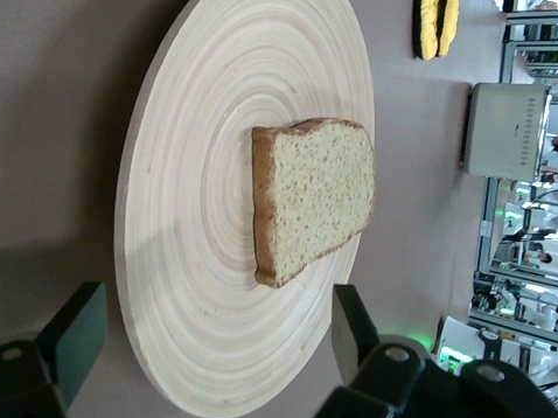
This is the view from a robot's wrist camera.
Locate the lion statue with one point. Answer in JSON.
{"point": null}

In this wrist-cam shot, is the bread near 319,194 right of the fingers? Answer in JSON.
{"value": true}

